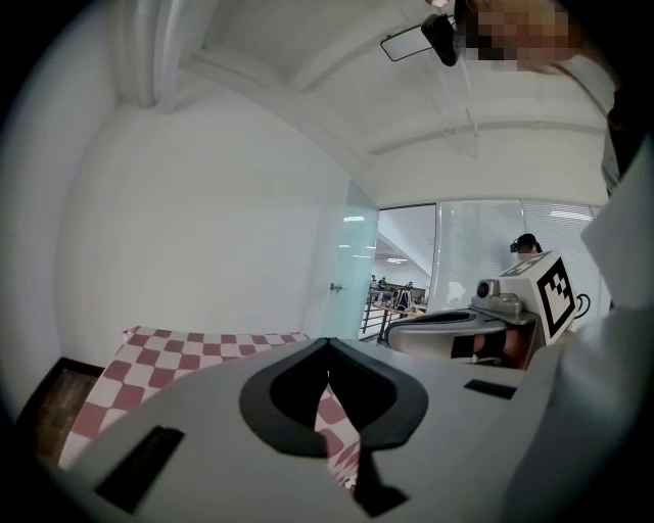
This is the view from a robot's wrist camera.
Which of the surface at [338, 287] and the surface at [268, 279] is at the front, depth-wise?
[A] the surface at [338, 287] [B] the surface at [268, 279]
[B]
i need the depth for the surface at [289, 239]
[A] 1.4 metres [B] 0.9 metres
[A]
Compared with the surface at [464, 247], is the surface at [219, 138] closer to the camera?
[A] No [B] Yes
[B]
Give the depth of the surface at [244, 262] relative to the camera.
[A] 2.8 metres [B] 1.8 metres [C] 0.7 metres [D] 1.2 metres
[D]
Depth of the surface at [258, 186] from the viewer?
[A] 1.2 metres [B] 1.6 metres [C] 2.3 metres [D] 3.3 metres
[A]
What's the spatial distance between the surface at [289, 239] and the surface at [268, 279]?
[A] 0.2 metres [B] 0.4 metres
[B]
